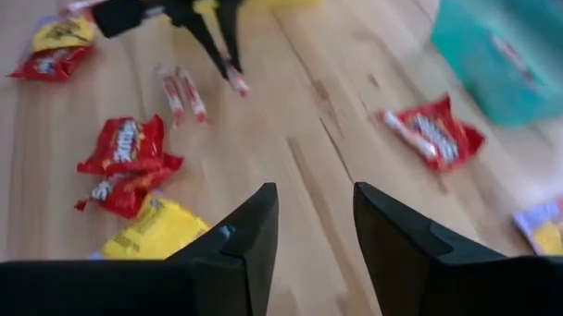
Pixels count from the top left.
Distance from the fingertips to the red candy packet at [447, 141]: 0.246 metres.
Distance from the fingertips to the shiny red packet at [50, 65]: 0.369 metres.
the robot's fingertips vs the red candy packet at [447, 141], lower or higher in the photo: Lower.
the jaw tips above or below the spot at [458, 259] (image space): Above.
